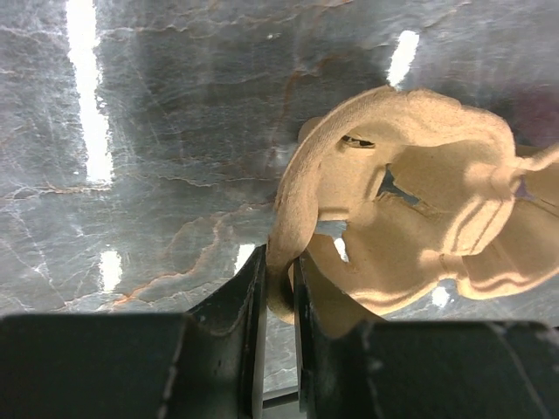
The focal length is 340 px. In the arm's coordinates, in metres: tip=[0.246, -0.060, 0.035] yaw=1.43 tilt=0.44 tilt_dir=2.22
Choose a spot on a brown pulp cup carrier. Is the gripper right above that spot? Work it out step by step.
Brown pulp cup carrier: pixel (468, 231)
Where the gripper would land: (263, 218)
Error right in the picture: about 0.082 m
Error up in the picture: about 0.006 m (measured parallel to the ground, though from here the point appears below the landing spot)
Picture right, in the arm's axes = (cos(yaw), sin(yaw)) = (cos(1.43), sin(1.43)) = (0.140, 0.990)
Picture up, in the arm's axes = (-sin(yaw), cos(yaw)) = (-0.990, 0.140)
Move = error right * picture right + error up * picture up = 0.082 * (0.140, 0.990) + 0.006 * (-0.990, 0.140) = (0.006, 0.082) m
Target = tip + move = (0.246, -0.060) + (0.006, 0.082) = (0.252, 0.022) m
Distance to move = sqrt(0.006^2 + 0.082^2) = 0.082 m
Lined up (within 0.02 m)? 0.082 >= 0.02, so no
